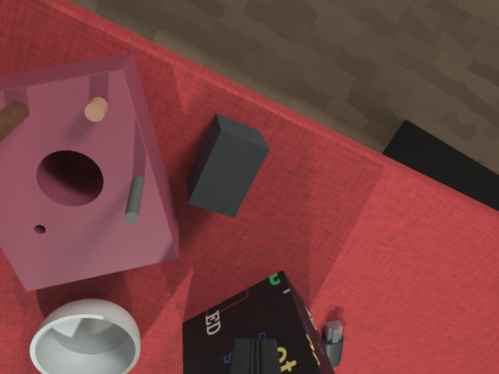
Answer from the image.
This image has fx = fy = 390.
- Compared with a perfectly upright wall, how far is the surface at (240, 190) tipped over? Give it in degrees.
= 90
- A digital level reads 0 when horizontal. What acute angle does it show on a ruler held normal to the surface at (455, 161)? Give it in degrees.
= 0
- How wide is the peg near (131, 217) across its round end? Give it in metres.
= 0.005
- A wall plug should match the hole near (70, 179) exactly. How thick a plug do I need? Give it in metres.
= 0.029
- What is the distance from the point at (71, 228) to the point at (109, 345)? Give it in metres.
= 0.130
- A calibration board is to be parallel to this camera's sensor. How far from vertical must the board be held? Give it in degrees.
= 61
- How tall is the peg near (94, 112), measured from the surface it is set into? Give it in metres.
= 0.010
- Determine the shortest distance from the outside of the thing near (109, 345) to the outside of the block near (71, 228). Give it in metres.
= 0.038
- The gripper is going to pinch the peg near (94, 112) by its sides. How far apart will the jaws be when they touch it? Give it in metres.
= 0.008
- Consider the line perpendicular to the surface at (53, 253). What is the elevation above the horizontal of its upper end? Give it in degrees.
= 90
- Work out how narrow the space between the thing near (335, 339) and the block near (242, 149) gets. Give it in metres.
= 0.144
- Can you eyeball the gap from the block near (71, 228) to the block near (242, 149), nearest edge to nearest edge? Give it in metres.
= 0.011
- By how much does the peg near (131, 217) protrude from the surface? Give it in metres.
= 0.033
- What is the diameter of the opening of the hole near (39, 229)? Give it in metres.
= 0.005
